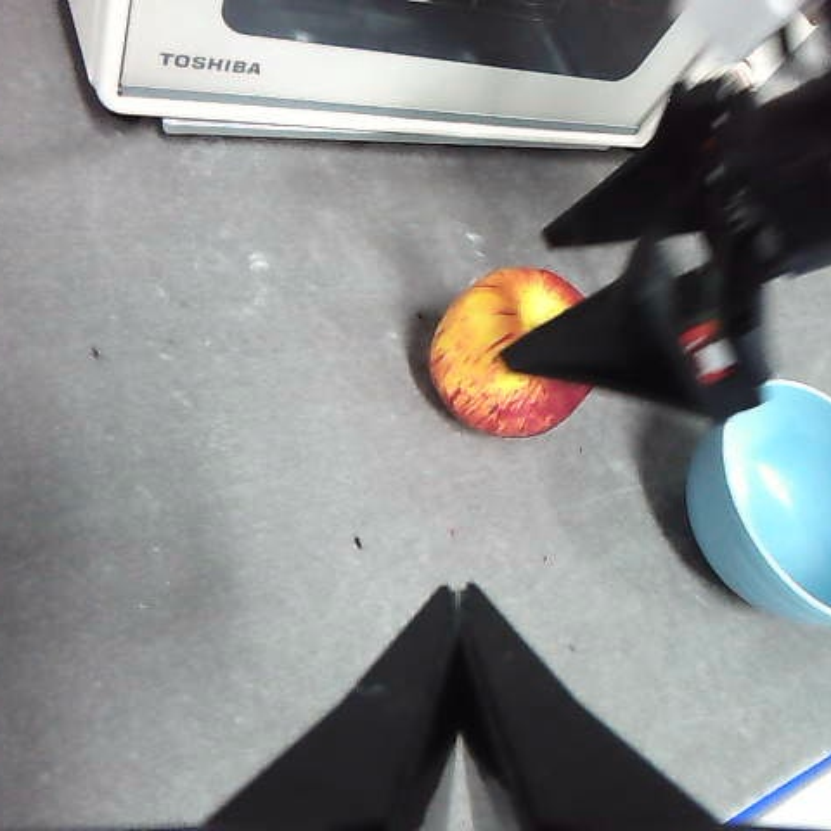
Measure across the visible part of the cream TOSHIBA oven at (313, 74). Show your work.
True size ≈ 30.7 cm
Opposite edges: (85, 74), (681, 74)
Size in the image = 681 - 85 = 596 px
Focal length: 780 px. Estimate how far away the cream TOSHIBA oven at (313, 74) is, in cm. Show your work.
Depth = focal length × true size / size in the image = 780 × 30.7 / 596 = 40.2 cm
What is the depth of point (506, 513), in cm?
36.0
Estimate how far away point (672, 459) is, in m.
0.425
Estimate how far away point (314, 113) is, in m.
0.372
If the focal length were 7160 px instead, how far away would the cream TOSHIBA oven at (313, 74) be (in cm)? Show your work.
Depth = focal length × true size / size in the image = 7160 × 30.7 / 596 = 368.8 cm
